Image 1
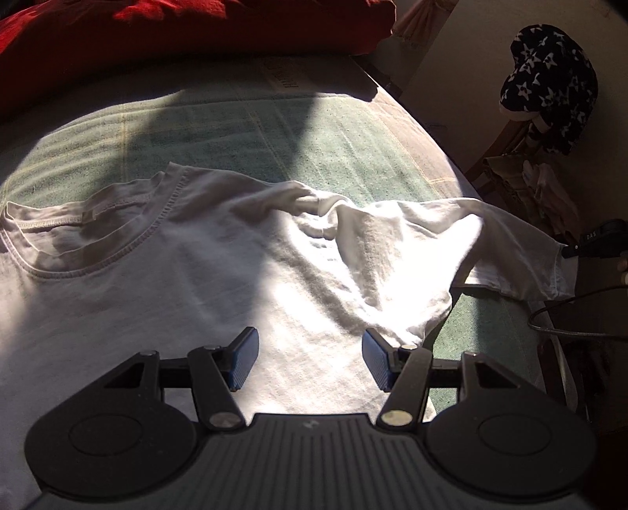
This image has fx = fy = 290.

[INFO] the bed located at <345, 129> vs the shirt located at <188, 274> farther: the bed
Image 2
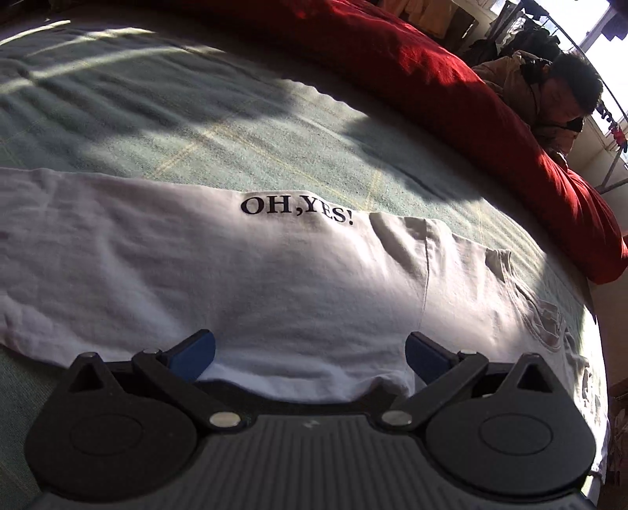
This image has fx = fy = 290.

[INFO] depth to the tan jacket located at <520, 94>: 58.2 cm
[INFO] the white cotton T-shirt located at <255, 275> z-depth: 17.2 cm
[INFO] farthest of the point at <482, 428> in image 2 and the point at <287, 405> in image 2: the point at <287, 405> in image 2
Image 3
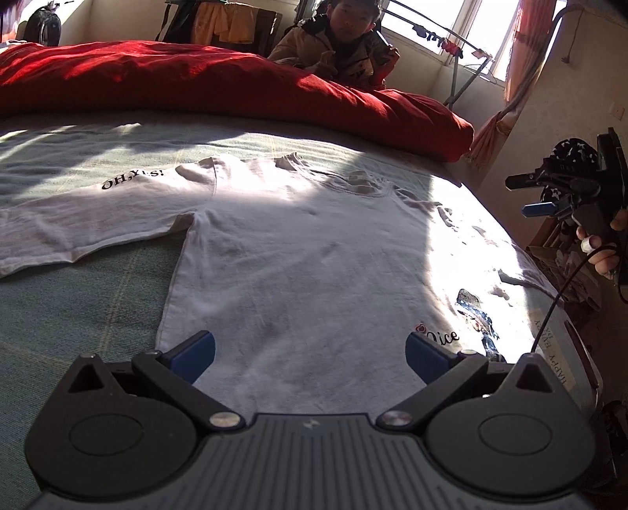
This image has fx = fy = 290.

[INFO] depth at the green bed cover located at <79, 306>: 17.8 cm
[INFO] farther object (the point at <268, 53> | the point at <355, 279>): the point at <268, 53>
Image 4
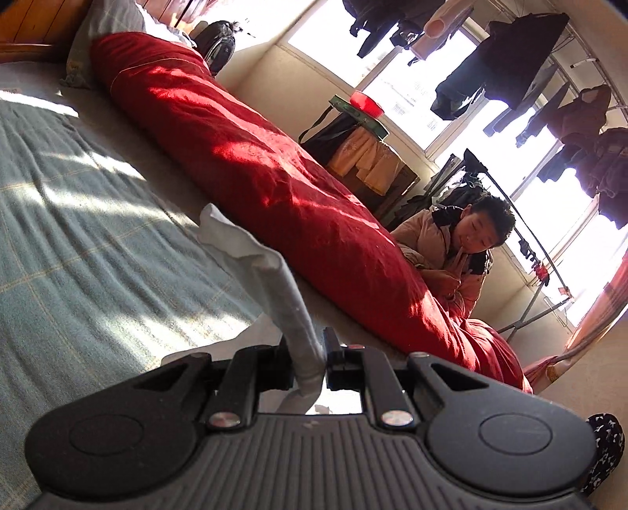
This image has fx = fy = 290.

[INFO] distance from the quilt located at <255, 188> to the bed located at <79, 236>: 35.5 cm
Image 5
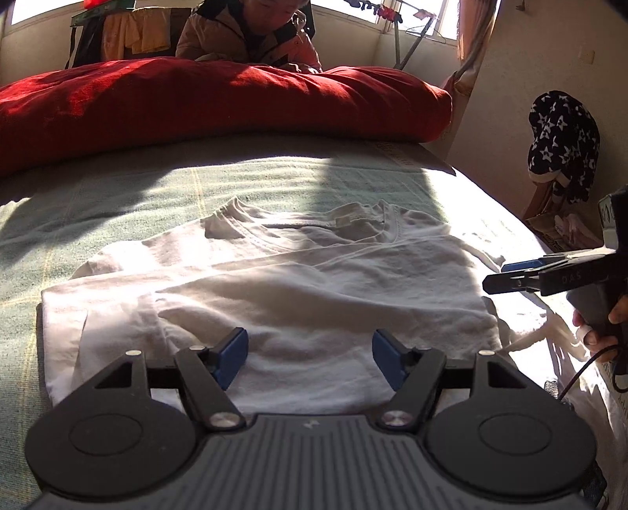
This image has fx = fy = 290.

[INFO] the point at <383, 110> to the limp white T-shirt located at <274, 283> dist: 51.9 cm
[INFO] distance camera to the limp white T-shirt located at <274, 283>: 19.8 cm
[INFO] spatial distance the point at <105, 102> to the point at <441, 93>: 76.8 cm
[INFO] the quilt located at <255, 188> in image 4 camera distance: 56.3 cm
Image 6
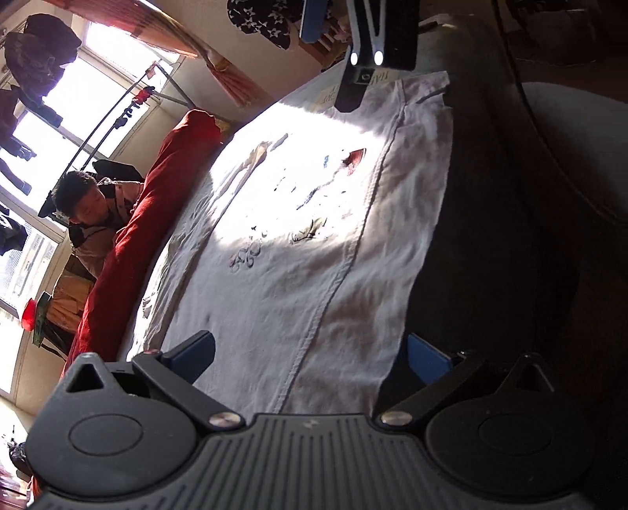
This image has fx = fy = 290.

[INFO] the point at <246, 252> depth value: 28.6 cm
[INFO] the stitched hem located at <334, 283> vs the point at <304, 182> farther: the point at <304, 182>
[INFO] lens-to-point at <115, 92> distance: 196.6 cm
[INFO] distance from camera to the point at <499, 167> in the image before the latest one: 126.1 cm
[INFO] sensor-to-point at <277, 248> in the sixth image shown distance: 25.1 cm
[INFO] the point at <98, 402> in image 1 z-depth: 5.6 cm
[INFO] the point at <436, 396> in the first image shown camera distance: 21.3 cm
